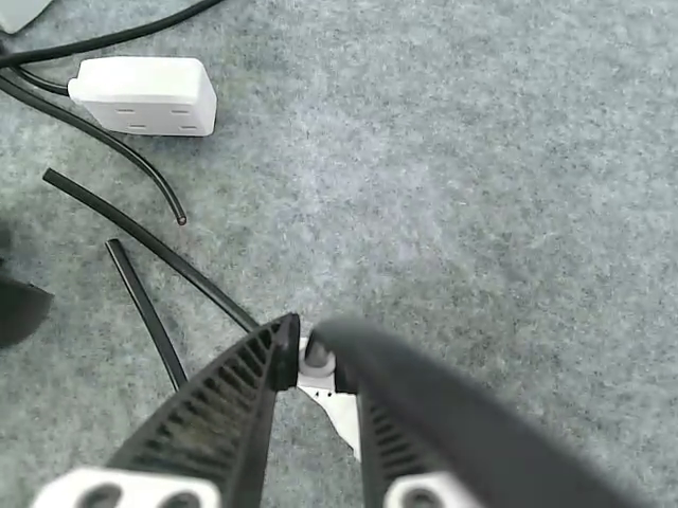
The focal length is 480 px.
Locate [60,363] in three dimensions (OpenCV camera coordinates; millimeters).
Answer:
(-106, 44, 187)

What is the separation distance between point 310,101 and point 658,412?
0.657 ft

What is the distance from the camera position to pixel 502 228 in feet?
0.703

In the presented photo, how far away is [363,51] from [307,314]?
0.135m

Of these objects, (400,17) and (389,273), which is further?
(400,17)

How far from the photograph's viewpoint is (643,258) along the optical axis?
8.48 inches

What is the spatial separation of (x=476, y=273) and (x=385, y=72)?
10.8cm

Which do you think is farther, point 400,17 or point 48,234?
point 400,17

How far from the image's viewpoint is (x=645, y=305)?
0.209 m

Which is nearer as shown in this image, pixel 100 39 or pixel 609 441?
pixel 609 441

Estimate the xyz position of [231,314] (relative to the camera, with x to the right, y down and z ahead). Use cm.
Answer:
(-4.2, 2.6, 19.4)

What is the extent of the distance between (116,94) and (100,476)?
0.163 metres

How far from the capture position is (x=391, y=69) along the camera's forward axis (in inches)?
9.35

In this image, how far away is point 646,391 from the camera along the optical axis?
19.7cm

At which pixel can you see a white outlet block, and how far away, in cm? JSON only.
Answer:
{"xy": [143, 94], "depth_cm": 19.2}

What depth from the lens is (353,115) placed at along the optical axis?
22.6 centimetres

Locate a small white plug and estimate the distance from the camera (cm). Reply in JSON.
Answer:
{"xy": [319, 370], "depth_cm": 12.7}

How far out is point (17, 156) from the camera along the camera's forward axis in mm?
212

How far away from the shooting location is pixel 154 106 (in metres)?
0.198
